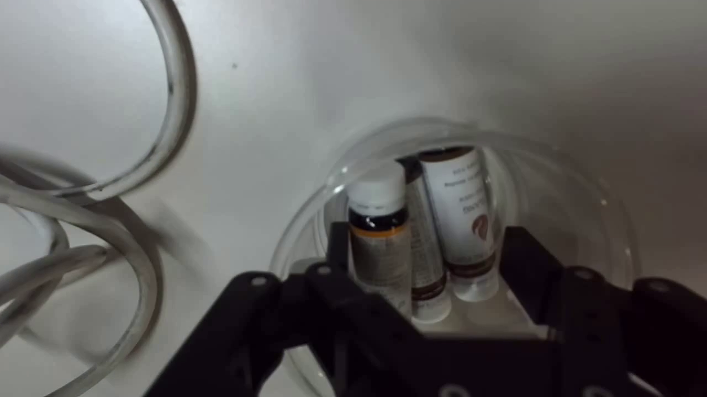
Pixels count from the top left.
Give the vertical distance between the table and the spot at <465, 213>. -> It's 2.9 centimetres up.
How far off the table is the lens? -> It's 17.8 centimetres up.
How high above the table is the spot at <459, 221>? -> It's 2.9 centimetres up.
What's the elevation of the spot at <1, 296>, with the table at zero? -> It's 7.0 centimetres up.
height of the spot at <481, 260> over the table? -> Its height is 2.9 centimetres.
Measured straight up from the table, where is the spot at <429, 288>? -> Its height is 3.1 centimetres.
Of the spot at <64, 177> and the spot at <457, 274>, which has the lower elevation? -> It's the spot at <64, 177>.
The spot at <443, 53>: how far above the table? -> It's 0.0 centimetres up.
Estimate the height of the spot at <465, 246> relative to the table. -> Its height is 2.9 centimetres.
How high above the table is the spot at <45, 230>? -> It's 2.9 centimetres up.
